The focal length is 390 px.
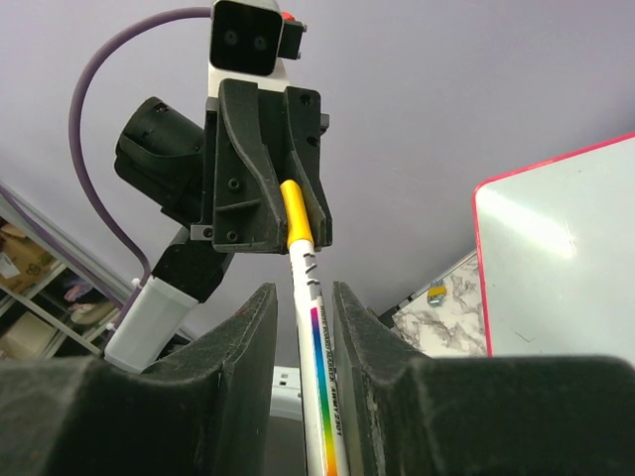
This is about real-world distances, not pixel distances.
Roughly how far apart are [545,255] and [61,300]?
2279 mm

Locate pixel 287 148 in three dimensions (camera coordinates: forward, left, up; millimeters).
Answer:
(221, 19, 52)

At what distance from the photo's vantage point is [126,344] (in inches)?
15.79

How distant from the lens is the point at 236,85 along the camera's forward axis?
0.223 meters

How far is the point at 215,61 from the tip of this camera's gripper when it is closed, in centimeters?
17.0

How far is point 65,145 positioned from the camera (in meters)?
0.575

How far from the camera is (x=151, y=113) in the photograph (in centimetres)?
29.0

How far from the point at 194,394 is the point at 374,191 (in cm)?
65.9

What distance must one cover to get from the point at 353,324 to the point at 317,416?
25mm

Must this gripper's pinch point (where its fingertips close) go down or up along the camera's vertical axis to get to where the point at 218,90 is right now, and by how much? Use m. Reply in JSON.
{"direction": "up", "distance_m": 0.114}

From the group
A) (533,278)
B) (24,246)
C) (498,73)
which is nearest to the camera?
(533,278)

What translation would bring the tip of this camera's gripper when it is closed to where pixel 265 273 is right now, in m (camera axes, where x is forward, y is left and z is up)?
(0.579, 0.096, -0.042)

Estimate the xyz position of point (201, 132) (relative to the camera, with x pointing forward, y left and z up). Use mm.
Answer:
(306, 93, 85)

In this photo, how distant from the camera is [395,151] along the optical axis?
664 mm

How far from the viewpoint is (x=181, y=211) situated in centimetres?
31.9

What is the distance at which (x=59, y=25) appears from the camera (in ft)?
1.685

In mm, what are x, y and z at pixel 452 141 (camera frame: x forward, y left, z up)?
(672, -230, 171)

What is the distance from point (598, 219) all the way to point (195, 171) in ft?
1.391

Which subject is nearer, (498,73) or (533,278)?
(533,278)

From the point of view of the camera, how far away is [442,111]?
2.125 feet

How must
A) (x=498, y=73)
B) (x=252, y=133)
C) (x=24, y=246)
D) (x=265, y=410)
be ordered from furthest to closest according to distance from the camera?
1. (x=24, y=246)
2. (x=498, y=73)
3. (x=252, y=133)
4. (x=265, y=410)

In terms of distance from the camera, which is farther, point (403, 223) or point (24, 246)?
point (24, 246)

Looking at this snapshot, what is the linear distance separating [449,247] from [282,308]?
1.147ft

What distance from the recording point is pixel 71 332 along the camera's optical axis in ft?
6.639

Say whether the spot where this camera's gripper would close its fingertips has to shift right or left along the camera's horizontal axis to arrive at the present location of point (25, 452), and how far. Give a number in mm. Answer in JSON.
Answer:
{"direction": "left", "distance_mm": 17}

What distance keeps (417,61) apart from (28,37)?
1.804 feet
